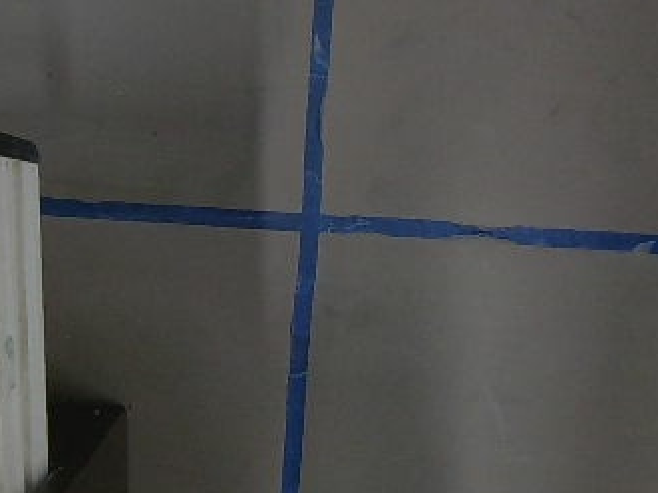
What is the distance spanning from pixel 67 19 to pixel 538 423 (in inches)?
13.25

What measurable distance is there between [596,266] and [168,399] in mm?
245

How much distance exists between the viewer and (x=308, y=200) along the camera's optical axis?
1.655ft

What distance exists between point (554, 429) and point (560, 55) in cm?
20.2

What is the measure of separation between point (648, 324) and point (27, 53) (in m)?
0.365

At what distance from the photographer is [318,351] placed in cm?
51.2

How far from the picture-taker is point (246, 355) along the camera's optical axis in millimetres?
511

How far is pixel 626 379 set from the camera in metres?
0.519

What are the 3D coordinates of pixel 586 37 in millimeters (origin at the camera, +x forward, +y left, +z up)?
(503, -134, 109)

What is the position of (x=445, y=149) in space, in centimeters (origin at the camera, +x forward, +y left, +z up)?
(50.5, -6.2, 5.1)

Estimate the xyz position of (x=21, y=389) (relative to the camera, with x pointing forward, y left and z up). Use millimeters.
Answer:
(346, 118, -54)

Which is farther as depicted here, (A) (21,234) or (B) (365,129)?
(B) (365,129)

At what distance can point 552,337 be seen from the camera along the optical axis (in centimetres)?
51.6

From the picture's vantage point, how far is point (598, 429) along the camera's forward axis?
1.710 feet

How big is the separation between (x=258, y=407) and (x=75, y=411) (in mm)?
101

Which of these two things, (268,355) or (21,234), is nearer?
(21,234)

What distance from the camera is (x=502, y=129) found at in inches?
19.88

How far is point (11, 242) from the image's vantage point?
337mm

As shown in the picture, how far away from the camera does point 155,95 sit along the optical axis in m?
0.497

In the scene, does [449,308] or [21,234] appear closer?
[21,234]

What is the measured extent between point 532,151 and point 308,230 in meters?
0.126
